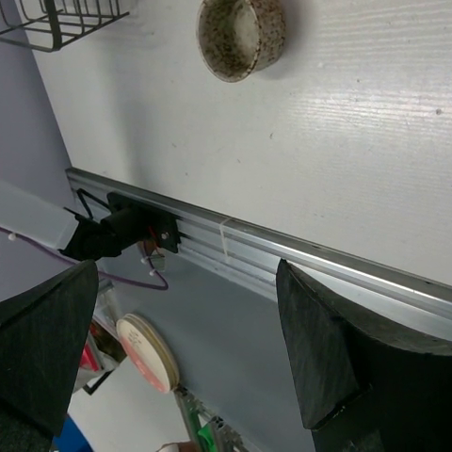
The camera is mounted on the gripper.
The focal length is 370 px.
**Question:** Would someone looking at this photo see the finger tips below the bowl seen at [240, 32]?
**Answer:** yes

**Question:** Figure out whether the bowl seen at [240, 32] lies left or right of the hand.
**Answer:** right

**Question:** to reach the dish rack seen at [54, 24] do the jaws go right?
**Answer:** no

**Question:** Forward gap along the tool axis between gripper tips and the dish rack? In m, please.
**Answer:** about 0.293 metres

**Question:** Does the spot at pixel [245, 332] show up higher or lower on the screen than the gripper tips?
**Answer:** lower

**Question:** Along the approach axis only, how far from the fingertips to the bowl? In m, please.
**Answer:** about 0.262 metres

